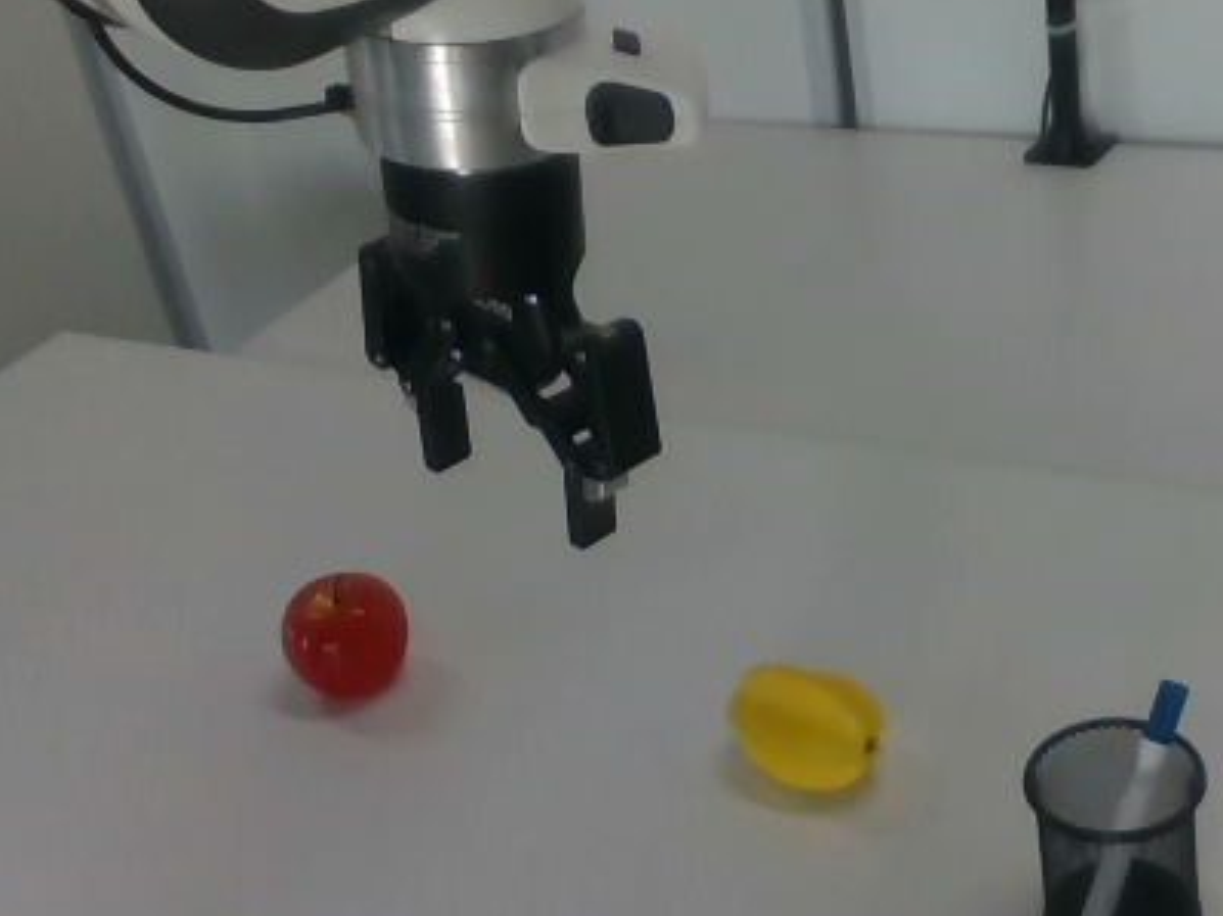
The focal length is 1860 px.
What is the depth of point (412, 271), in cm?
71.1
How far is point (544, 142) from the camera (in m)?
0.674
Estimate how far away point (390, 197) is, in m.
0.702
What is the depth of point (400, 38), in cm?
64.8
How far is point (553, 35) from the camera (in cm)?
66.2
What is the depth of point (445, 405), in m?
0.810
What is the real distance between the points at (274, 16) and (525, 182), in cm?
13.5
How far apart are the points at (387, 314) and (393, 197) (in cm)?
9.4
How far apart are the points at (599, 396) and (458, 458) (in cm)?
13.9
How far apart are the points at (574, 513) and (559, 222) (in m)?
0.122
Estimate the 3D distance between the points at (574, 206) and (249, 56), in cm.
15.7
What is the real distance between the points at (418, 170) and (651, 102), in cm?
9.6
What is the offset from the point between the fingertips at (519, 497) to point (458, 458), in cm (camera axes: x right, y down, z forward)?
-3.1, -1.8, 2.5
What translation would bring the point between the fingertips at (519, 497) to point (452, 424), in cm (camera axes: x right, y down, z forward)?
-3.2, -3.3, 1.4
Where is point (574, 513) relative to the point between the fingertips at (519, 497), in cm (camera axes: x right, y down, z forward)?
2.9, 0.7, -4.2
